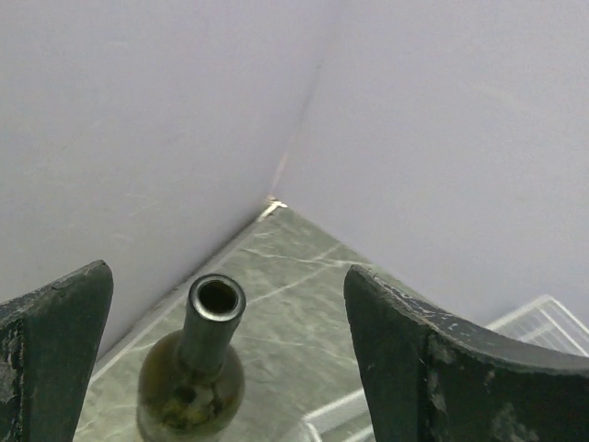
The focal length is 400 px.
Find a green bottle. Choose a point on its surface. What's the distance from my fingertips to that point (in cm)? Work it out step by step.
Where the fingertips would meet: pixel (227, 270), depth ≈ 14.9 cm
Green bottle: pixel (191, 375), depth ≈ 25.4 cm
Ahead = object depth − fingertip depth = 25.4 − 14.9 = 10.5 cm
Right of the fingertips ≈ -2.7 cm
Down from the fingertips ≈ 8.0 cm
Straight-line distance = √(ahead² + right² + down²) = √(10.5² + (-2.7)² + 8.0²) = 13.5 cm
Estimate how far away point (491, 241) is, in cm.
53.7
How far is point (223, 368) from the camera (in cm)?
26.6
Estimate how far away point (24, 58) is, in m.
0.20
